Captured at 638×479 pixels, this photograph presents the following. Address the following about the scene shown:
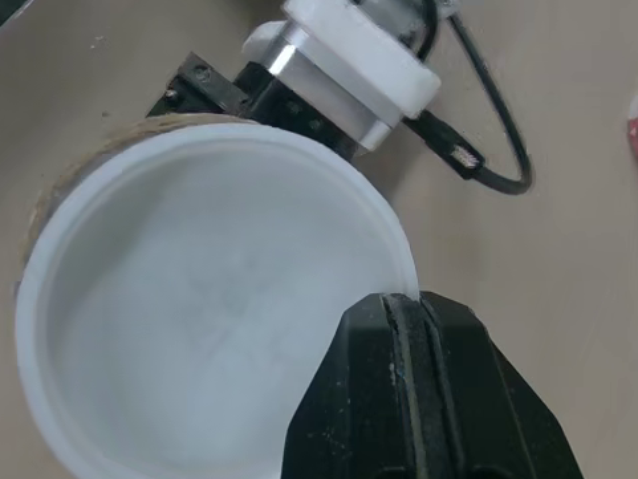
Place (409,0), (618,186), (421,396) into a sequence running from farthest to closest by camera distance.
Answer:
(618,186), (409,0), (421,396)

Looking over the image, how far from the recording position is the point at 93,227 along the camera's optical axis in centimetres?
8.9

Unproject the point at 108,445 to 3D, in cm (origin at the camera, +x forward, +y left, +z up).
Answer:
(9.1, 3.6, -3.6)

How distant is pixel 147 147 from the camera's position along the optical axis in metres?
0.087

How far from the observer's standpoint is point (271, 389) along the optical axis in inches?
4.22

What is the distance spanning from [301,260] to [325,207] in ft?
0.042

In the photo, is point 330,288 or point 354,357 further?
point 330,288

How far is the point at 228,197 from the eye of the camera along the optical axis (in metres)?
0.099

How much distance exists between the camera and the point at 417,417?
6.0 cm

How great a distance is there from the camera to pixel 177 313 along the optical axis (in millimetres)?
103

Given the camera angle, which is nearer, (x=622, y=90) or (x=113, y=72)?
(x=113, y=72)

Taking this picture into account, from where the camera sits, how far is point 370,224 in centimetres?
10.0

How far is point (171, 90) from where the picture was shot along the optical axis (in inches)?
7.36

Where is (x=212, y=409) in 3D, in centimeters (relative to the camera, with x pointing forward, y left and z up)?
(10.3, 2.1, -3.4)

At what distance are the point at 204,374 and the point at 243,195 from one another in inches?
1.44

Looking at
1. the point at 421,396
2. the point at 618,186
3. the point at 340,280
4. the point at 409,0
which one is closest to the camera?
the point at 421,396

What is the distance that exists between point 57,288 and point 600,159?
328 millimetres

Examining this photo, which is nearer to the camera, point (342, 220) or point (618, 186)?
point (342, 220)

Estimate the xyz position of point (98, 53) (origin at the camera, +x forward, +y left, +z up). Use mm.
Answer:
(235, 95, 80)

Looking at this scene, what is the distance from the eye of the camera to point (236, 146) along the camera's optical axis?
0.300 feet

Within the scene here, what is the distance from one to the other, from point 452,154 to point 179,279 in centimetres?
9.7

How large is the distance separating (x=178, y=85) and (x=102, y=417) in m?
0.127
